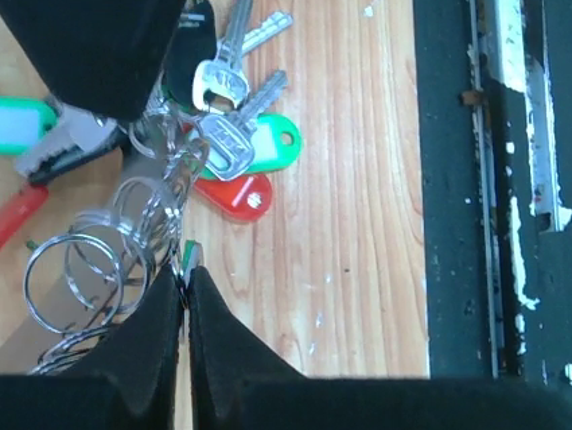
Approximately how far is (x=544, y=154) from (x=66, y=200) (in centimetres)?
19.6

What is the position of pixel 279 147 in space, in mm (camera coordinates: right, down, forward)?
(-3, -26, 231)

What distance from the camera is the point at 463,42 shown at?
0.278 meters

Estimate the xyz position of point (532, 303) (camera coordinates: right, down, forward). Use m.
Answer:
(0.097, 0.035, 0.253)

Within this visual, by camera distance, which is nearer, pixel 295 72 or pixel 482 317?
pixel 295 72

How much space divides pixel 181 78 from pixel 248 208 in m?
0.056

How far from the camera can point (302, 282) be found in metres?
0.233

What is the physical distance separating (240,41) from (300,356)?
4.95 inches

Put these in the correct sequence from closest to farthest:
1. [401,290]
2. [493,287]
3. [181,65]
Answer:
[181,65] → [401,290] → [493,287]

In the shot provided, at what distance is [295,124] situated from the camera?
9.33 inches

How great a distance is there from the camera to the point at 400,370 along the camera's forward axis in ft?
0.785

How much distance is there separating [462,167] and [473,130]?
18mm

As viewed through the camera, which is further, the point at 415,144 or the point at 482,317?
the point at 482,317

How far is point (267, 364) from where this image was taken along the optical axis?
0.275ft

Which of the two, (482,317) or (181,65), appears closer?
(181,65)

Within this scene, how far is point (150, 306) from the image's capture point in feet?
0.350

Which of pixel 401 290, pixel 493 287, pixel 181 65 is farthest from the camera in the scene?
pixel 493 287

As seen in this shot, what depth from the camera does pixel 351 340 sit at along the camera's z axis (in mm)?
236

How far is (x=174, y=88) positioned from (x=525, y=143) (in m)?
0.147

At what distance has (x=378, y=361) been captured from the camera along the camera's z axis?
0.238 m

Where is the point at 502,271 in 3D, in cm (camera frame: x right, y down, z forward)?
(8.7, 2.3, 25.8)

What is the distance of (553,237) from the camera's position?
0.257m

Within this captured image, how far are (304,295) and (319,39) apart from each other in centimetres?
10.4
